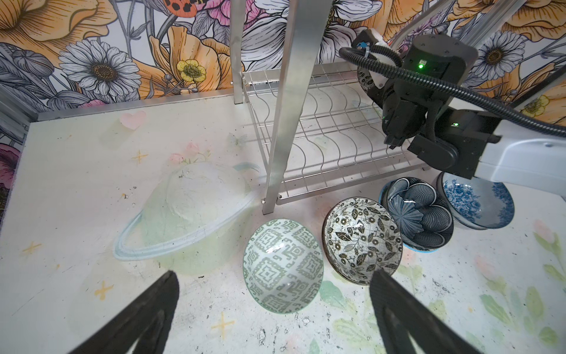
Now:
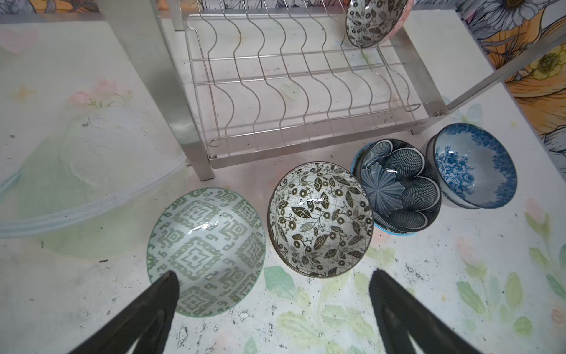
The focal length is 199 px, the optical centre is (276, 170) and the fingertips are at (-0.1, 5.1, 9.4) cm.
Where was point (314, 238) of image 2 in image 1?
[356, 257]
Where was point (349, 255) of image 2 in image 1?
[386, 268]
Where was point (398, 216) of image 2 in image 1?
[420, 238]
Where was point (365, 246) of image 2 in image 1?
[398, 260]
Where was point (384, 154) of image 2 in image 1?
[403, 188]
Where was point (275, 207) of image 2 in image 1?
[326, 232]
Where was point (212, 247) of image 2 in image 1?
[278, 265]
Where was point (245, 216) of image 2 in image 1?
[303, 239]
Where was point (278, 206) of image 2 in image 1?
[327, 231]
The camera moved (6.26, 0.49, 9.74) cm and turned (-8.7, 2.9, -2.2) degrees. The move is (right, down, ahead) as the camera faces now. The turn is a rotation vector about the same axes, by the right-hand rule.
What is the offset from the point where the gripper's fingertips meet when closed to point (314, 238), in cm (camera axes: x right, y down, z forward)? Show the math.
In image 1: (356, 257)
Lens distortion: small, but non-square pixels can throw off triangulation
Estimated depth ≈ 25.8 cm
Right of the camera ≈ 5.0 cm
Down from the camera ≈ 8.3 cm
Offset = (right, down, depth) - fingertips = (5.0, 8.3, 25.8) - (-0.1, 5.1, 9.4) = (5.1, 3.2, 16.4) cm
Between the fingers? no
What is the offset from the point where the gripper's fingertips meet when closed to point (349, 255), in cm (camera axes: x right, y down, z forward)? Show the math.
In image 1: (386, 268)
Lens distortion: small, but non-square pixels can throw off triangulation
Estimated depth ≈ 22.4 cm
Right of the camera ≈ 8.3 cm
Down from the camera ≈ 9.0 cm
Offset = (right, down, depth) - fingertips = (8.3, 9.0, 22.4) - (-0.1, 5.1, 9.4) = (8.4, 3.9, 13.0) cm
Between the fingers? no
